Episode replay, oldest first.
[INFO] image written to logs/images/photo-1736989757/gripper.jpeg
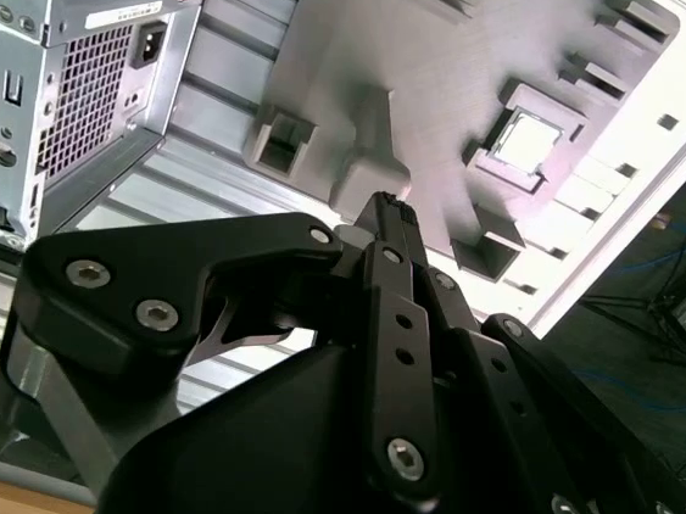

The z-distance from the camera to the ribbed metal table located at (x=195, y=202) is 38 cm.
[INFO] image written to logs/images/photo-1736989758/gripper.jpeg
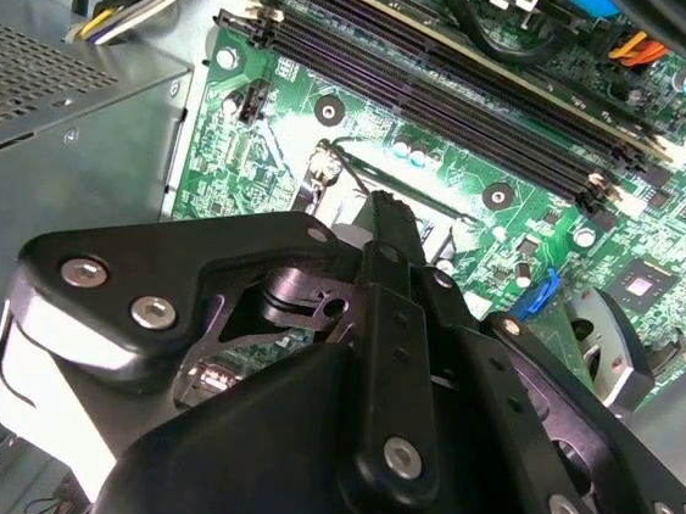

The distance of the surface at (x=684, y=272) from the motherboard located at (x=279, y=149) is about 17 cm.
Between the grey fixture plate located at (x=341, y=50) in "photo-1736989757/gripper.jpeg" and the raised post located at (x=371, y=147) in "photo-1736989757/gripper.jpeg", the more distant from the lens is the grey fixture plate.
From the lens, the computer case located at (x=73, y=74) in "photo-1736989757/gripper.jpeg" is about 21 cm away.
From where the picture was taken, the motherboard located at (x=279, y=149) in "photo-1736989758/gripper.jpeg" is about 20 cm away.
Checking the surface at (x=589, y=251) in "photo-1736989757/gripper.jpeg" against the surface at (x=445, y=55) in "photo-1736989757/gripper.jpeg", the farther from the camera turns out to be the surface at (x=589, y=251) in "photo-1736989757/gripper.jpeg".
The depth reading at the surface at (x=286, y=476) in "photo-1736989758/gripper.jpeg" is 6 cm.
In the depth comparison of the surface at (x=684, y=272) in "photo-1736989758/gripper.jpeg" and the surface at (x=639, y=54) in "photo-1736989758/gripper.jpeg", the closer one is the surface at (x=639, y=54) in "photo-1736989758/gripper.jpeg".
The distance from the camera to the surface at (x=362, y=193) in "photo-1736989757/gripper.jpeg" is 21 cm.
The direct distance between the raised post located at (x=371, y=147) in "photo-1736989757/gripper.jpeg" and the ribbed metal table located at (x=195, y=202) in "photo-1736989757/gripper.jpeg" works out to 21 cm.
